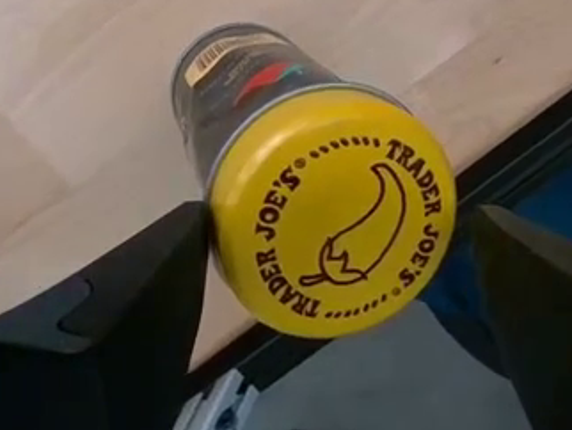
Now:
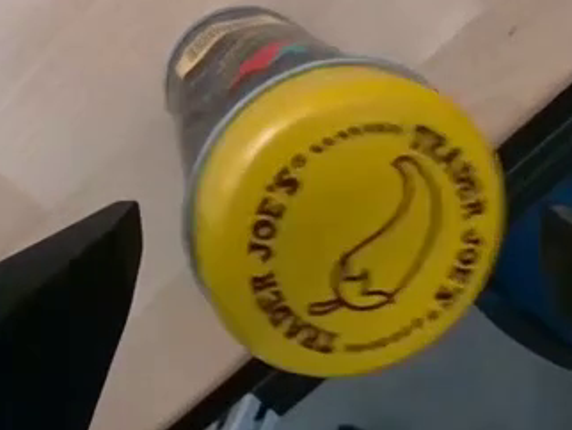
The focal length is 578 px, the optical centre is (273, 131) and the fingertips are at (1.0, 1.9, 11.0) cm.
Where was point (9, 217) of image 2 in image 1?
[37, 189]
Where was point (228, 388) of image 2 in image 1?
[227, 354]
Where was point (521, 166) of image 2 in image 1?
[495, 179]
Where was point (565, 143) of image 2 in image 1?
[535, 162]
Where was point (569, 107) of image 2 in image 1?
[540, 131]
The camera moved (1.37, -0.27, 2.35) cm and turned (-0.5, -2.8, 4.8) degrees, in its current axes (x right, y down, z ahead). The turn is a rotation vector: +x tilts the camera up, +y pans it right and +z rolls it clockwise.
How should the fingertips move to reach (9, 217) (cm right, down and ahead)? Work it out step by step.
Match in image 1: (37, 189)
Lens distortion: small
With the camera's turn undone = (37, 189) rotated by (0.5, 2.8, -4.8) degrees = (75, 201)
Shift in x = 75 - 9 = 66 px
Pixels from centre = 75 - 273 = -198 px
Depth = (focal length * move right - pixels from centre * move ahead) / shift = (578 * 1.37 - (-198) * 2.35) / 66 = (791.86 - (-465.3)) / 66 = 1257.16 / 66 = 19.0 cm
Right of the camera = (x - centre x) * depth / focal length = (9 - 273) * 19.0 / 578 = -8.7 cm
Down from the camera = (y - centre y) * depth / focal length = (217 - 131) * 19.0 / 578 = 2.8 cm
Offset = (right, down, depth) - fingertips = (-8.7, 2.8, 19.0) - (1.0, 1.9, 11.0) = (-9.7, 0.9, 8.0) cm
Between the fingers? no
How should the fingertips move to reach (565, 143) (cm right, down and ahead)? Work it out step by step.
Match in image 1: (535, 162)
Lens distortion: small
With the camera's turn undone = (535, 162) rotated by (0.5, 2.8, -4.8) degrees = (571, 134)
Shift in y = 134 - 143 = -9 px, too small to triangulate
Estimated depth ~ 22.0 cm
Right of the camera = (x - centre x) * depth / focal length = (565 - 273) * 22.0 / 578 = 11.1 cm
Down from the camera = (y - centre y) * depth / focal length = (143 - 131) * 22.0 / 578 = 0.5 cm
Offset = (right, down, depth) - fingertips = (11.1, 0.5, 22.0) - (1.0, 1.9, 11.0) = (10.1, -1.4, 11.0) cm
Between the fingers? no
